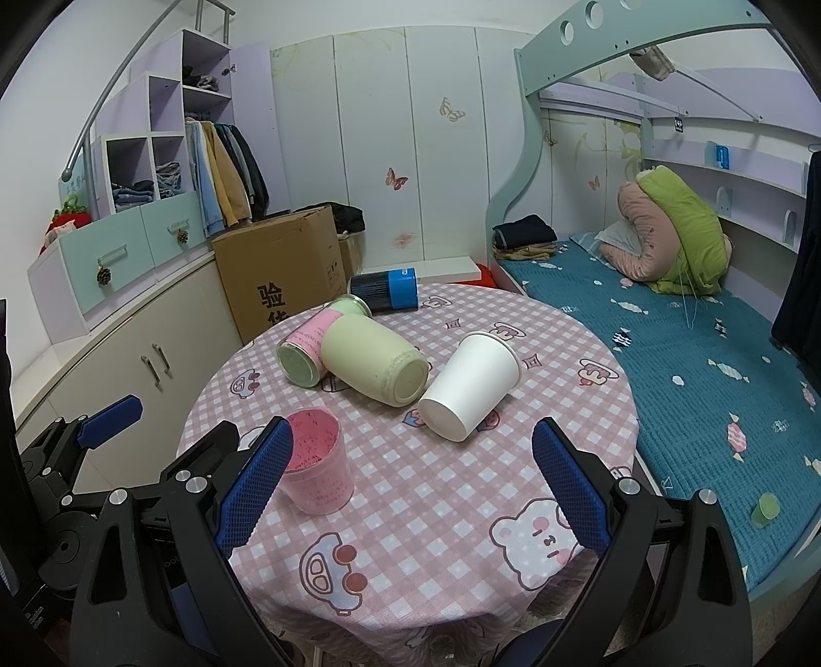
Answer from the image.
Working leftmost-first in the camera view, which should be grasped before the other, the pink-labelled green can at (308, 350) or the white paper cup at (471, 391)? the pink-labelled green can
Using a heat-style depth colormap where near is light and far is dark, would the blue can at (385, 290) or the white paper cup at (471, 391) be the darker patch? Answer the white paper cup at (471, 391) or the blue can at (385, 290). the blue can
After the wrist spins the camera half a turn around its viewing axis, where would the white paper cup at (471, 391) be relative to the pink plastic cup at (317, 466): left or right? left
